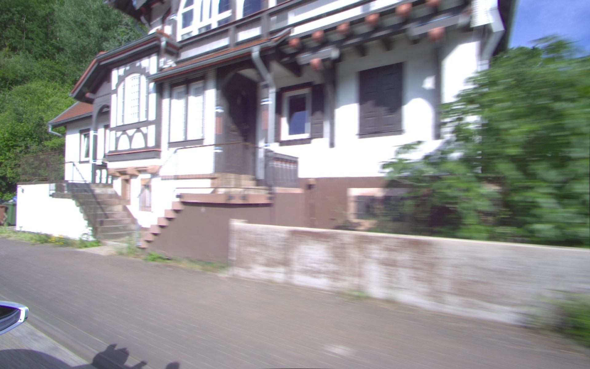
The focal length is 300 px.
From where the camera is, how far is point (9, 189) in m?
23.6

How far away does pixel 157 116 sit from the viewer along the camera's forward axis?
27.6 ft

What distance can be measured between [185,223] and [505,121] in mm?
5822

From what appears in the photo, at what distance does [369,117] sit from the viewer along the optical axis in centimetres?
707

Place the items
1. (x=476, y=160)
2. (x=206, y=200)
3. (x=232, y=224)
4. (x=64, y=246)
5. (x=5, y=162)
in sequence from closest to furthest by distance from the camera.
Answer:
(x=476, y=160) < (x=232, y=224) < (x=206, y=200) < (x=64, y=246) < (x=5, y=162)

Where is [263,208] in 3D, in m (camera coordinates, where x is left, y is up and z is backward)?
(0.68, -0.39, -6.39)

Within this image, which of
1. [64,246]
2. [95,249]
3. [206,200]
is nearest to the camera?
[206,200]

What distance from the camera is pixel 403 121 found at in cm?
662

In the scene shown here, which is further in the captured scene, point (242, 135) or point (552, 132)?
point (242, 135)

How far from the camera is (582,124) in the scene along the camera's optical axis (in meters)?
3.22

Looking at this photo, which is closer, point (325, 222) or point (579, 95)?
point (579, 95)

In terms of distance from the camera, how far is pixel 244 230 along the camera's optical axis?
4.86m

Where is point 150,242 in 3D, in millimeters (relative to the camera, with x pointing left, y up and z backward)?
(3377, -1179, -7017)

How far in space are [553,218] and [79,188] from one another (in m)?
12.1

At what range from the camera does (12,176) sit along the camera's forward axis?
2355cm

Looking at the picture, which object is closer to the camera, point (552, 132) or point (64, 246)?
point (552, 132)

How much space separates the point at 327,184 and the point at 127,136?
6283mm

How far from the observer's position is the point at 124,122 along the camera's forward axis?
926 centimetres

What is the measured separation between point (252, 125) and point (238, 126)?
0.42 m

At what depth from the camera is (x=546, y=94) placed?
372 centimetres

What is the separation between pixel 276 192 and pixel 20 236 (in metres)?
8.28

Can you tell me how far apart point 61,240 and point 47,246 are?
31cm

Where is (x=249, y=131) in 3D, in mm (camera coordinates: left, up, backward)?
(1277, 1582, -8488)
